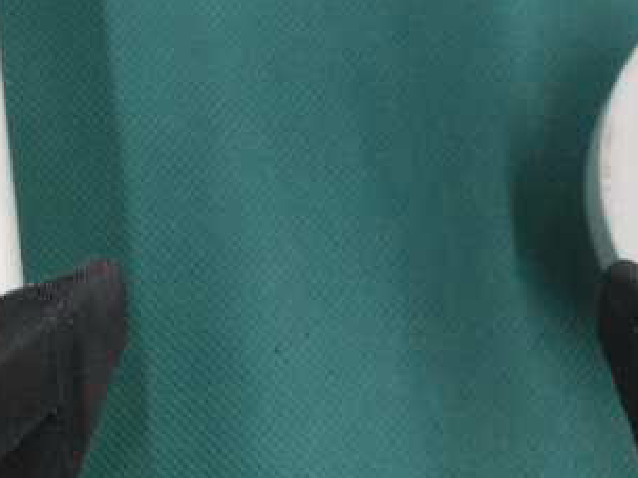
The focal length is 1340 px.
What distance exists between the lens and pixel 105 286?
0.158m

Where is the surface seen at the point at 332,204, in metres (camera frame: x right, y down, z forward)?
(0.003, -0.006, 0.245)

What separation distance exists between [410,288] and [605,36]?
0.060 meters

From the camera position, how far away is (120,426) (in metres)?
0.239

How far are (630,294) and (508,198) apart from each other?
0.313 feet

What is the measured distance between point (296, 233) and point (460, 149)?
1.34 inches

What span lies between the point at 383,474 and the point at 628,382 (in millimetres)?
89

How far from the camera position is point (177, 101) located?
0.250 metres

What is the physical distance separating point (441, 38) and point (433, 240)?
38mm

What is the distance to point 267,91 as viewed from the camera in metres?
0.249

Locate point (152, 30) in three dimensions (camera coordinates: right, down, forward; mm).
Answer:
(-32, -39, 252)

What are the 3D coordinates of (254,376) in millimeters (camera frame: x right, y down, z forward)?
(-11, 25, 240)

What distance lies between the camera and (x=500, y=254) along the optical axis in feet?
0.795

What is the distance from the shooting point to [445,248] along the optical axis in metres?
0.243

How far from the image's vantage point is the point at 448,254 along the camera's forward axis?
0.243 meters

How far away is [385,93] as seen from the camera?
0.816ft

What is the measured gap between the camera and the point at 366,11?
25.2 cm

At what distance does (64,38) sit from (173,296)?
0.177ft
